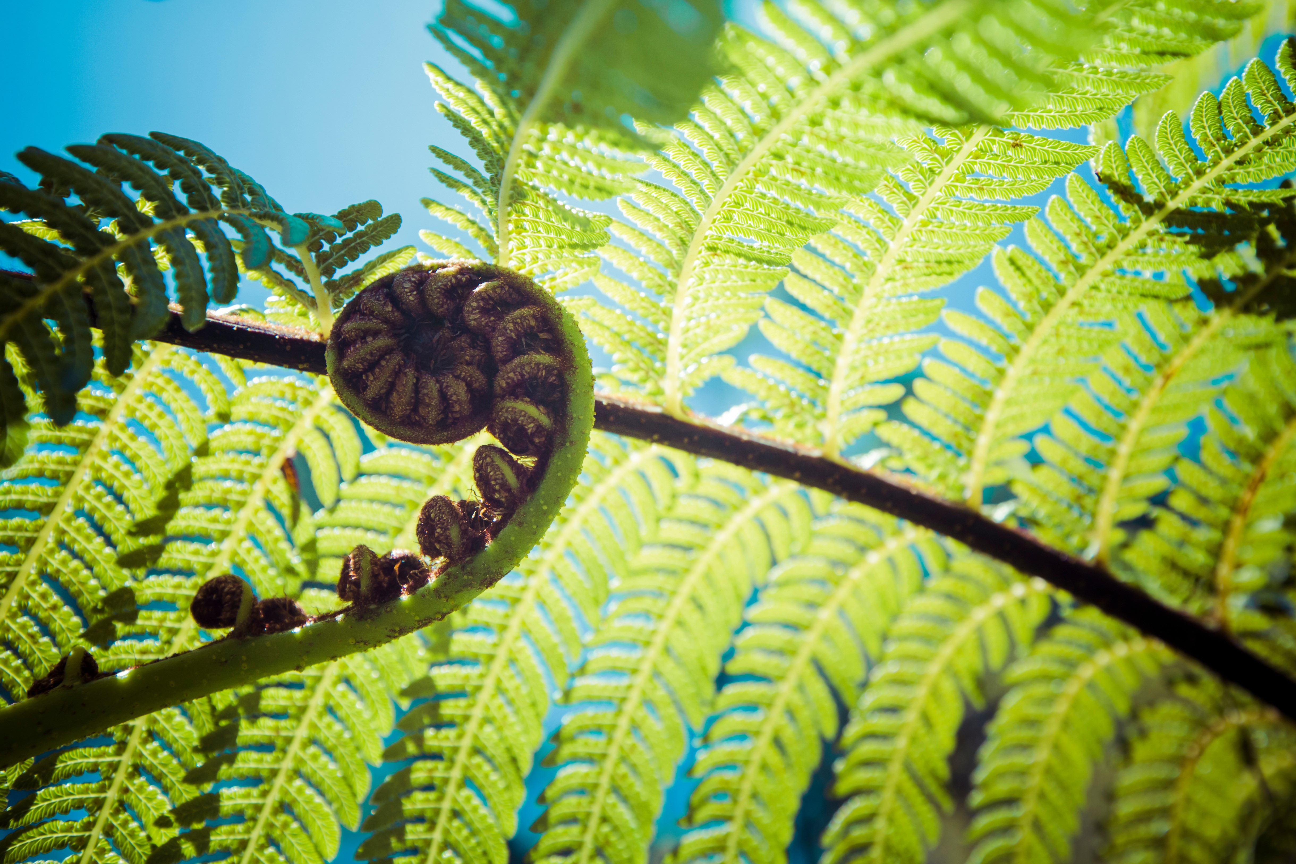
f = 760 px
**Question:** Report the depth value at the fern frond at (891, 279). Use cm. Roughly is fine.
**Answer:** It's about 25 cm away.

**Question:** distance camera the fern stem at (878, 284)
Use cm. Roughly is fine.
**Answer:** 25 cm.

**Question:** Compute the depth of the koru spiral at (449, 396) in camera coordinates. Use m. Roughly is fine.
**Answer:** Estimated at 0.17 m.

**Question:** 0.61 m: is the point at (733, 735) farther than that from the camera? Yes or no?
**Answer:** no

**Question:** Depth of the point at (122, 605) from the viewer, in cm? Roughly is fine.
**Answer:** Roughly 23 cm.

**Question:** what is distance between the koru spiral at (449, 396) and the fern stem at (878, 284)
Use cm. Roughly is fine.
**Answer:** Looks like 15 cm.

